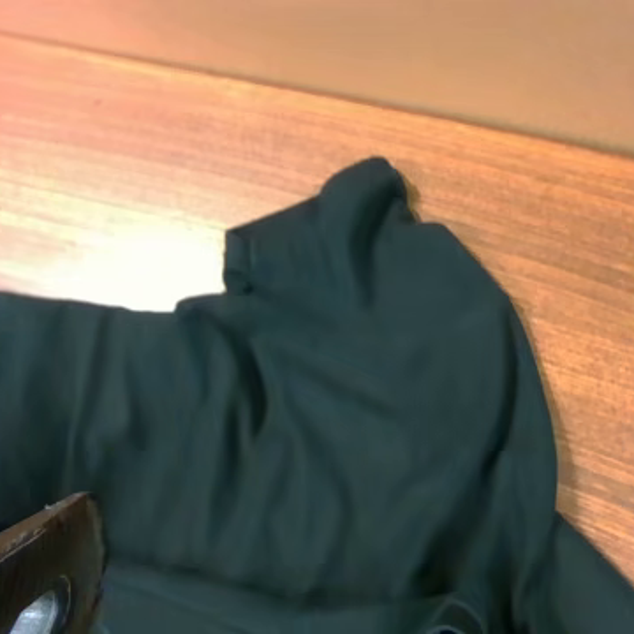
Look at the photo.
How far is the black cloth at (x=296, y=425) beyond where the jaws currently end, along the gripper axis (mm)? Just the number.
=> 229
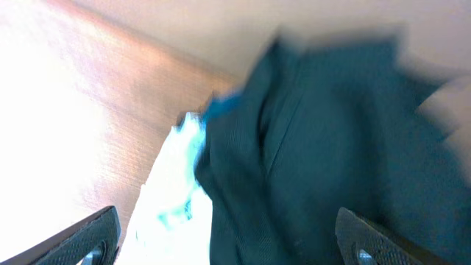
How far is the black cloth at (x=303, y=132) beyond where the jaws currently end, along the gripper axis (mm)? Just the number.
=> 62
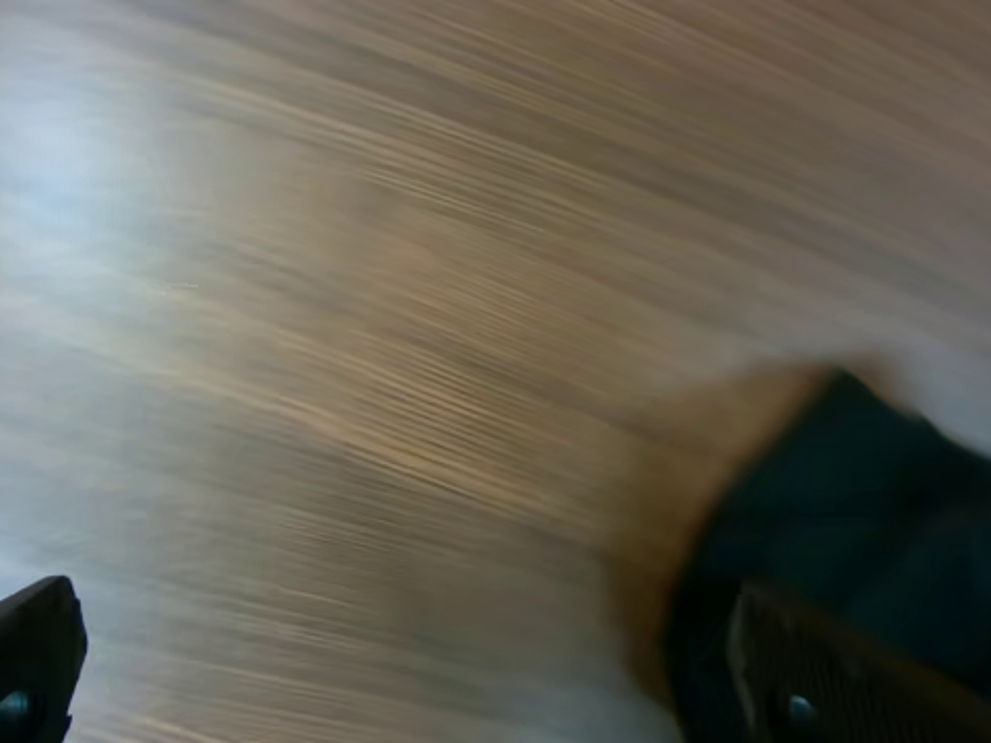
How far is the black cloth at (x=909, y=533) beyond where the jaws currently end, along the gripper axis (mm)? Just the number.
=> 155
